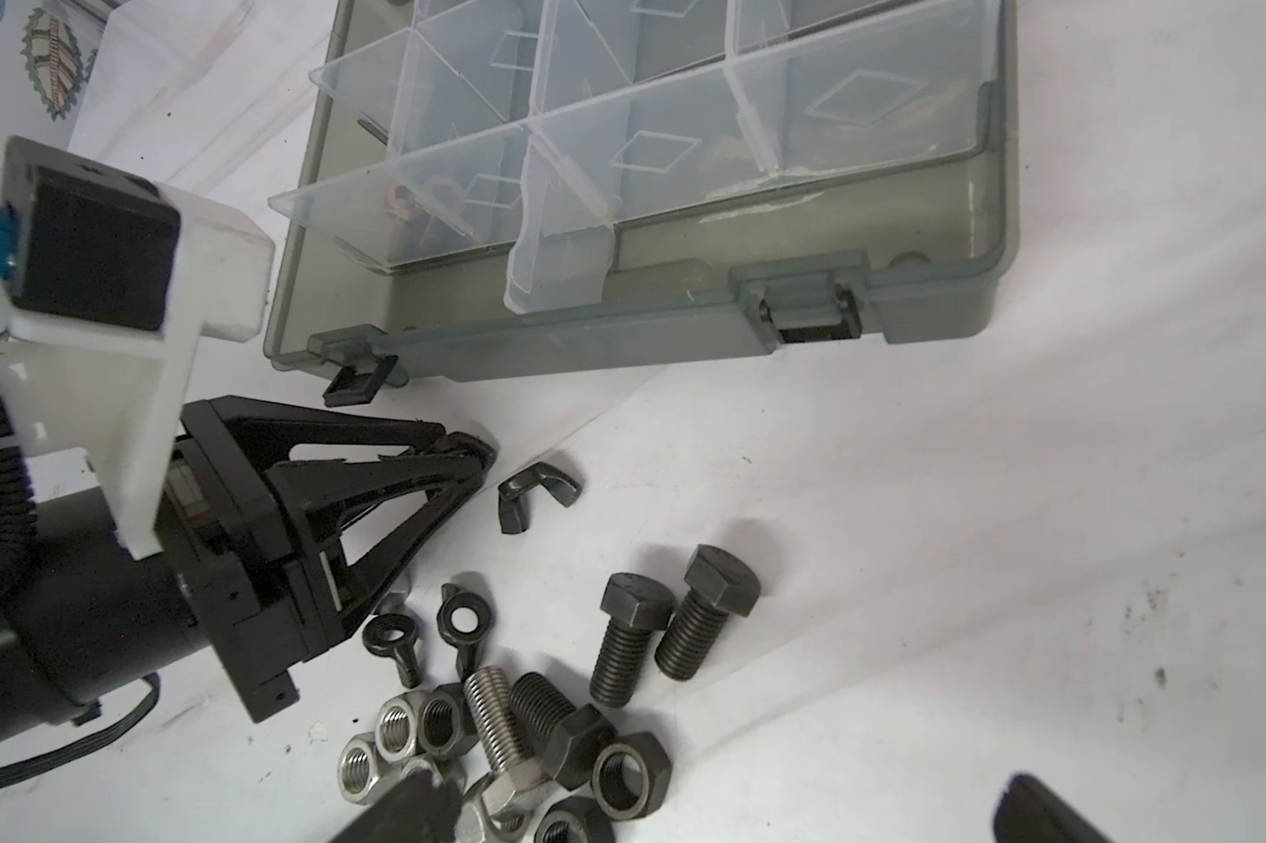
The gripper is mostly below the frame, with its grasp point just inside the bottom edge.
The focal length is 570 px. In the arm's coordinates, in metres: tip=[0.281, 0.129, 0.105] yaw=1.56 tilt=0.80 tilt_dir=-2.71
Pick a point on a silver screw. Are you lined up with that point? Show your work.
Silver screw: at (501, 741)
Going straight down, the gripper lands at: (828, 722)
Gap right in the picture ≈ -0.116 m
Gap up in the picture ≈ -0.009 m
Picture right, in the arm's axes = (cos(yaw), sin(yaw)) = (cos(1.56), sin(1.56)) = (0.011, 1.000)
Picture up, in the arm's axes = (-sin(yaw), cos(yaw)) = (-1.000, 0.011)
Move = gap right × picture right + gap up × picture up = -0.116 × (0.011, 1.000) + (-0.009) × (-1.000, 0.011) = (0.008, -0.116) m
Target = tip + move = (0.281, 0.129) + (0.008, -0.116) = (0.289, 0.013) m
Distance to move = √(0.008² + (-0.116)²) = 0.116 m
Lined up (within 0.02 m)? 0.116 ≥ 0.02, so no
